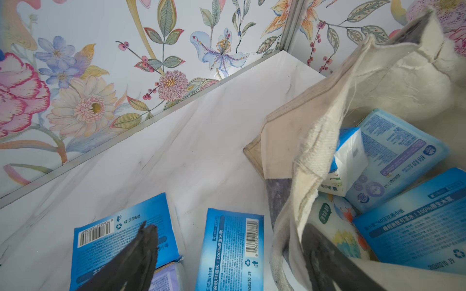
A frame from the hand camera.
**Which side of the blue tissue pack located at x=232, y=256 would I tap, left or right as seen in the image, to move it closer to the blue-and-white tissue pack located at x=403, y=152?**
left

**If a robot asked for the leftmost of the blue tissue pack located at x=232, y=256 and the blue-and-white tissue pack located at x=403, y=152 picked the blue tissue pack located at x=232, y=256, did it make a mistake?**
no

